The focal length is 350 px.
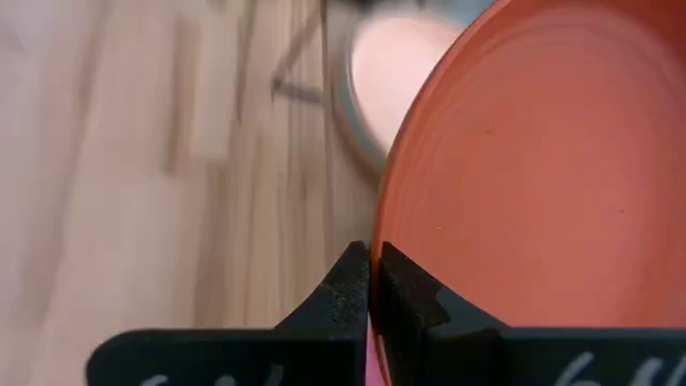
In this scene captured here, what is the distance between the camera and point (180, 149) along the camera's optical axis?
367 millimetres

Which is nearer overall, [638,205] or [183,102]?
[638,205]

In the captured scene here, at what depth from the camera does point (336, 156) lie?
287mm

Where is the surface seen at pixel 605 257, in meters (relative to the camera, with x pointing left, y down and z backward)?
(-0.121, 0.029, -0.160)

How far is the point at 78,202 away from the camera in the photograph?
1.007ft

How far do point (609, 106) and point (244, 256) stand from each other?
328 mm

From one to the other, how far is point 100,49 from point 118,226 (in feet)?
0.611

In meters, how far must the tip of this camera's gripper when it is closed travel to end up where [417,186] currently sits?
0.032

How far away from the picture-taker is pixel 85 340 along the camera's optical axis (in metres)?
0.282

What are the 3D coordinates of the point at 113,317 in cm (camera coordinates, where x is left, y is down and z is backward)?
(19.7, 10.5, -29.6)

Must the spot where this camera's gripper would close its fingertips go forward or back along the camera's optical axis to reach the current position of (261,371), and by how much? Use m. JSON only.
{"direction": "back", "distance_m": 0.073}

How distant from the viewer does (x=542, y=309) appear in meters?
0.151

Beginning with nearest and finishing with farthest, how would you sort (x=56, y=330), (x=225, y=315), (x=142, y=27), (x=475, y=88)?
(x=475, y=88) → (x=56, y=330) → (x=225, y=315) → (x=142, y=27)

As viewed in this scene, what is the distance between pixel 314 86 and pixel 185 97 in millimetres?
175

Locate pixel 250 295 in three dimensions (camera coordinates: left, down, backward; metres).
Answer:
(0.096, 0.104, -0.361)

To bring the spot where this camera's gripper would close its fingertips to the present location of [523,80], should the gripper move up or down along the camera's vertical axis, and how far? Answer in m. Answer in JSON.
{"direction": "up", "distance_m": 0.064}

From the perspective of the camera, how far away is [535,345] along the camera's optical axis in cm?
3.5

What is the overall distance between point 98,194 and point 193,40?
212 millimetres

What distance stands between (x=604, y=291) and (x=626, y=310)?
0.017 m

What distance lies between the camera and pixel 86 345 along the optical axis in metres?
0.281

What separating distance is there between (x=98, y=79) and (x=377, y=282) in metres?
0.383

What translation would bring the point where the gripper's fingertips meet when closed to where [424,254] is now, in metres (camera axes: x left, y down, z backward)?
(-0.020, 0.004, -0.021)

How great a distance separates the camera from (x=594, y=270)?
15.9cm

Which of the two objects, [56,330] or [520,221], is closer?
[520,221]

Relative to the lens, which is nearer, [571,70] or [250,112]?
[571,70]

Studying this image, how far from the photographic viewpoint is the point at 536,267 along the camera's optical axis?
0.149 metres

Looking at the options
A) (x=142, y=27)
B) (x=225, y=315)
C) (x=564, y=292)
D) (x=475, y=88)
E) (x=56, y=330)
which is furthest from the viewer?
(x=142, y=27)
